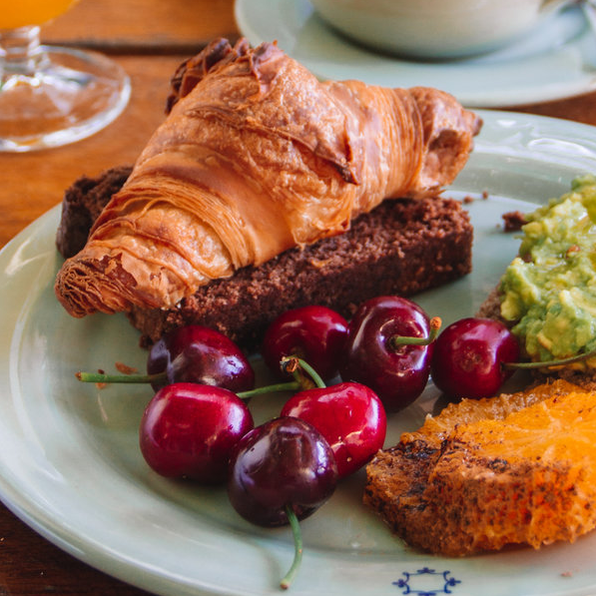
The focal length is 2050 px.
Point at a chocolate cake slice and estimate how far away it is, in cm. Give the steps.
Position in the image: (302, 272)
Opposite edges: (63, 254), (470, 257)
Apparent size = √((470 - 63)² + (257 - 254)²) = 407 px
Real size ≈ 11.2 cm
Depth = focal length × real size / apparent size = 2050 × 11.2 / 407 = 56.4 cm
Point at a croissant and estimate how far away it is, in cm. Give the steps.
Position in the image: (257, 174)
Opposite edges: (59, 273), (450, 96)
Apparent size = √((450 - 59)² + (273 - 96)²) = 429 px
Real size ≈ 11.6 cm
Depth = focal length × real size / apparent size = 2050 × 11.6 / 429 = 55.4 cm
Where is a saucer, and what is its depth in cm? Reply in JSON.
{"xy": [477, 75], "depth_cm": 65.3}
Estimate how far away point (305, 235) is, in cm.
55.1
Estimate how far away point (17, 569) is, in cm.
48.4
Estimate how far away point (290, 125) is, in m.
0.550
